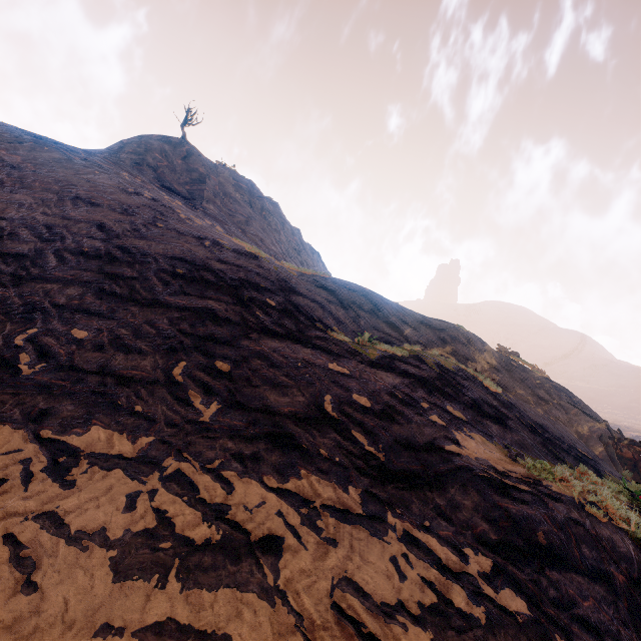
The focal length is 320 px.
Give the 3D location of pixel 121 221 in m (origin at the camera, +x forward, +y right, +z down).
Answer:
(12.66, -7.85, -3.90)

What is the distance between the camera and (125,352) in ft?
21.1

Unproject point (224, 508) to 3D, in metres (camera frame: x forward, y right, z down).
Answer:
(3.71, -1.11, 2.17)

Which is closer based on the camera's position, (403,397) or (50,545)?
(50,545)

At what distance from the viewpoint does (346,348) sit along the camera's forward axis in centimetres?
889

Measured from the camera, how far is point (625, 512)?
210 inches

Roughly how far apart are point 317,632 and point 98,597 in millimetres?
1808

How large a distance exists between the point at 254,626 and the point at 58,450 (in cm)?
318

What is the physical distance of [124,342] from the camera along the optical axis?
6.72 m

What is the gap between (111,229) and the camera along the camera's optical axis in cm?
1177

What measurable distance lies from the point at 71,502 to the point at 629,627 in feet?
21.6

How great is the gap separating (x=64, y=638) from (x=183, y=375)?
4168 millimetres

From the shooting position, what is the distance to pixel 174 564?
296cm

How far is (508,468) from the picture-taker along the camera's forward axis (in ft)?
18.9

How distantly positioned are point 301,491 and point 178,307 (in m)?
5.95

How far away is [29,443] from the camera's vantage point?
4000 mm

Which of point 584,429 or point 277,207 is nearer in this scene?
point 584,429

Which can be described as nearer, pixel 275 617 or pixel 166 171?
pixel 275 617

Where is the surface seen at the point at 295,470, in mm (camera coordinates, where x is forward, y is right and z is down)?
(4602, -352, 2150)

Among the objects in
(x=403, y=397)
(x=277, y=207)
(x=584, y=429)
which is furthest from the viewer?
(x=277, y=207)

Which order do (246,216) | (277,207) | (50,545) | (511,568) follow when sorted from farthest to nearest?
(277,207) > (246,216) > (511,568) > (50,545)

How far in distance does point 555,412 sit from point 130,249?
59.9ft

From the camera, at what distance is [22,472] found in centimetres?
358
